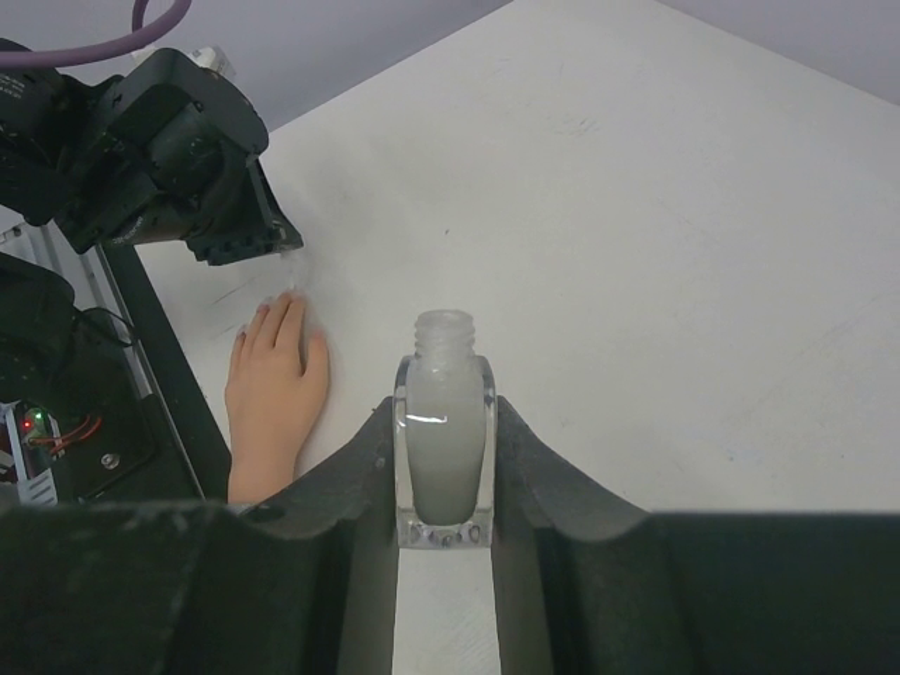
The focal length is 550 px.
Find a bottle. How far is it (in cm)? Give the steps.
Pixel: (445, 383)
Endpoints: (445, 311), (445, 523)
Size in the image = 523 − 311 = 212 px
True size ≈ 4.4 cm
Distance from the camera = focal length × true size ÷ size in the image = 550 × 4.4 ÷ 212 = 11.4 cm
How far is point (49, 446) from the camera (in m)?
0.475
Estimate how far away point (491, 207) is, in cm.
55.1
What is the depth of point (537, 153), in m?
0.582
